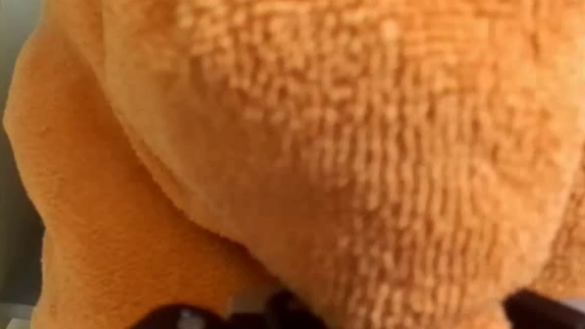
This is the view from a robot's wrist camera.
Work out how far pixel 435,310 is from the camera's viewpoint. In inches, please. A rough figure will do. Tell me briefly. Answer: In this image, the depth of pixel 435,310 is roughly 4 inches.
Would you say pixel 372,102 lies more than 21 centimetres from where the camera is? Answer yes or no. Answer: No.
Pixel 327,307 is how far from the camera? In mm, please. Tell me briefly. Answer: The camera sees pixel 327,307 at a depth of 110 millimetres.
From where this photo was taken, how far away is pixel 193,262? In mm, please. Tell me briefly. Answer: Pixel 193,262 is at a depth of 138 millimetres.
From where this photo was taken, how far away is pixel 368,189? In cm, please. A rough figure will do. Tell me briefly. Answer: The range from the camera to pixel 368,189 is 10 centimetres.
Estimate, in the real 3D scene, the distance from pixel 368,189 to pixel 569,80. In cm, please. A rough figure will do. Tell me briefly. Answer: Taking depth into account, pixel 368,189 and pixel 569,80 are 3 centimetres apart.
